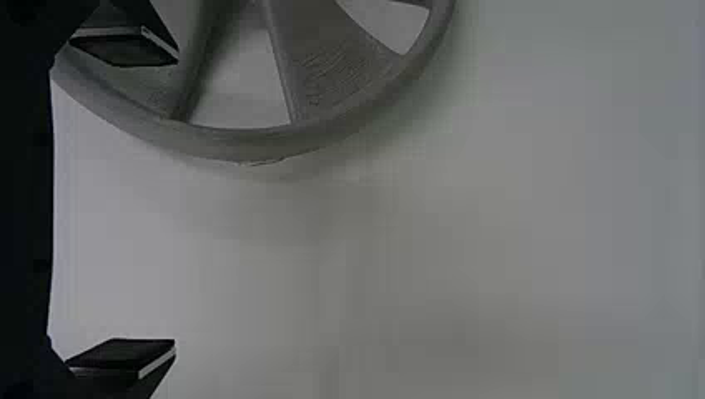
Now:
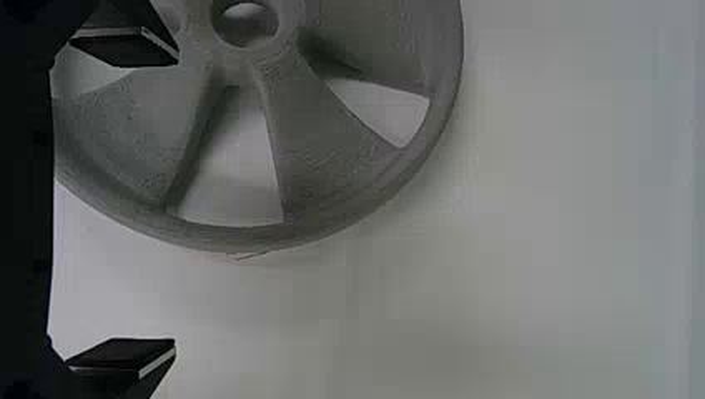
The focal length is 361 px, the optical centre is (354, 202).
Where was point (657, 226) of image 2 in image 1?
[670, 125]
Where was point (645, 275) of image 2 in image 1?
[661, 173]
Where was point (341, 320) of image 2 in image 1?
[358, 231]
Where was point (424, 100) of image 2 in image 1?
[425, 11]
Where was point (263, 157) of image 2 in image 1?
[267, 73]
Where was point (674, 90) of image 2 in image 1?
out of view
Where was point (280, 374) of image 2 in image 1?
[301, 287]
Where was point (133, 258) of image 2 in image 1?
[146, 181]
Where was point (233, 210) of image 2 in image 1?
[241, 127]
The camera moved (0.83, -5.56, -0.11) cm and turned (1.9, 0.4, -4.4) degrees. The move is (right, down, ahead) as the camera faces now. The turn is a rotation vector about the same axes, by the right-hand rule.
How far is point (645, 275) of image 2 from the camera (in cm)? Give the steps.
Same point in image 1: (661, 173)
Lens distortion: small
Without the rotation = (661, 173) rotated by (-1.9, -0.4, 4.4) degrees = (657, 209)
Disparity in y = 209 - 275 = -66 px
Pixels from centre = 209 - 202 = 7 px
Depth = (focal length * move down - pixels from centre * move ahead) / disparity = (361 * (-5.56) - 7 * (-0.11)) / (-66) = (-2007.16 - (-0.77)) / (-66) = -2006.39 / (-66) = 30.4 cm
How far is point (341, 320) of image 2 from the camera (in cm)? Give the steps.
Same point in image 1: (358, 231)
Lens distortion: small
Without the rotation = (358, 231) rotated by (-1.9, -0.4, 4.4) degrees = (353, 243)
Disparity in y = 243 - 320 = -77 px
Pixels from centre = 243 - 202 = 41 px
Depth = (focal length * move down - pixels from centre * move ahead) / disparity = (361 * (-5.56) - 41 * (-0.11)) / (-77) = (-2007.16 - (-4.51)) / (-77) = -2002.65 / (-77) = 26.0 cm
